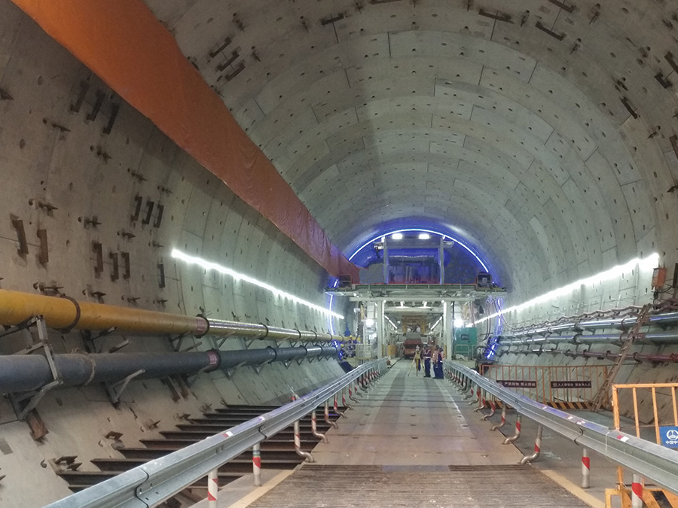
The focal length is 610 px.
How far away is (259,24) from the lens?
10.5m

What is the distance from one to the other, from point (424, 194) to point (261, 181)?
46.4ft

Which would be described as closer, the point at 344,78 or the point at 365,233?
the point at 344,78

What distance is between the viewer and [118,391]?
918 cm

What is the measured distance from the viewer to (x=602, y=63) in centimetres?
1087

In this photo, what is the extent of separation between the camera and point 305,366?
23.2 meters

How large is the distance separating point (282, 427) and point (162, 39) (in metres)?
5.48

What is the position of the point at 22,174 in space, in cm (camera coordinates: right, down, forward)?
(-393, -98, 782)

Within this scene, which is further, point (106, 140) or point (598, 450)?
point (106, 140)

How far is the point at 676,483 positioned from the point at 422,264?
115ft

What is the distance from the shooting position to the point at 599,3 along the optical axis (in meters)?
9.50

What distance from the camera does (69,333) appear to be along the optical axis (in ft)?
28.6

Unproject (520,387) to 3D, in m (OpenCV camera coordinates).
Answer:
(5.16, 3.79, 17.20)

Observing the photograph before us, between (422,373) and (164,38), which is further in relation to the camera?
(422,373)

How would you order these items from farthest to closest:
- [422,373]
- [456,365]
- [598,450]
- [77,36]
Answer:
1. [422,373]
2. [456,365]
3. [77,36]
4. [598,450]

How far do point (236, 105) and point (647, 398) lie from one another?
32.0 feet

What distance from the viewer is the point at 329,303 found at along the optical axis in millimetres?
34671

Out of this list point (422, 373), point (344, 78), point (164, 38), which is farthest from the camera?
point (422, 373)

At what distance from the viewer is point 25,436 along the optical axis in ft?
22.9

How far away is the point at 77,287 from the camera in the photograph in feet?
29.6

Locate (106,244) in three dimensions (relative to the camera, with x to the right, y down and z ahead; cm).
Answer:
(-370, -15, 998)

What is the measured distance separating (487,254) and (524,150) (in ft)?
52.1

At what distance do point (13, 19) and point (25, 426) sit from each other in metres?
4.50
